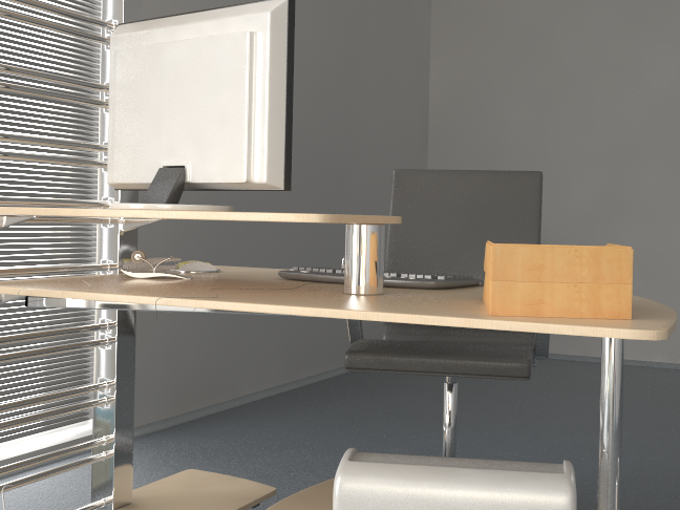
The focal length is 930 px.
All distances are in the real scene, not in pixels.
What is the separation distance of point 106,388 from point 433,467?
3.39 feet

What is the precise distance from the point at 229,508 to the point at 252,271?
62 cm

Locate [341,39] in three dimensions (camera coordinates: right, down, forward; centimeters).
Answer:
(1, -121, 520)

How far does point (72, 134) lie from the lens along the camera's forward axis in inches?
138

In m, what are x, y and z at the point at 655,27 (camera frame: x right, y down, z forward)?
(1.97, -1.42, 5.65)

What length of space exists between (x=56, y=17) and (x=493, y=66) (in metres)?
3.44

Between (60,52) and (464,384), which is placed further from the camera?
(464,384)

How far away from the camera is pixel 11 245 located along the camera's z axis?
328 centimetres

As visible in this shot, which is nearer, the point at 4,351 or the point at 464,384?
the point at 4,351

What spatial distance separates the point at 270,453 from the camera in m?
3.51

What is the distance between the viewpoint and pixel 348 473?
170cm

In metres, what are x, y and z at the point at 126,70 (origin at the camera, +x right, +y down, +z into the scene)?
(-0.46, -0.40, 2.03)

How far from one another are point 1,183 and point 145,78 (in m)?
1.44

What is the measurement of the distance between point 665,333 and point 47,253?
2593 millimetres

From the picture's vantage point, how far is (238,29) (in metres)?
1.83

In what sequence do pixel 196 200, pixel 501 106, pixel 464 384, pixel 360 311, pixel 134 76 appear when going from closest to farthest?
pixel 360 311 < pixel 134 76 < pixel 196 200 < pixel 464 384 < pixel 501 106

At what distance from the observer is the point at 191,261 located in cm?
253

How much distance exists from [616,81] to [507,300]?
15.4ft

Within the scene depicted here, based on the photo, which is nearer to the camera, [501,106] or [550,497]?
[550,497]

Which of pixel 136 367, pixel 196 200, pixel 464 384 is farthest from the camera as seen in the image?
pixel 464 384

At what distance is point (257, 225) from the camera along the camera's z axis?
452cm

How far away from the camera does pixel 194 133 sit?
189 centimetres

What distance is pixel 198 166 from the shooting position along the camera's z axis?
6.19 feet
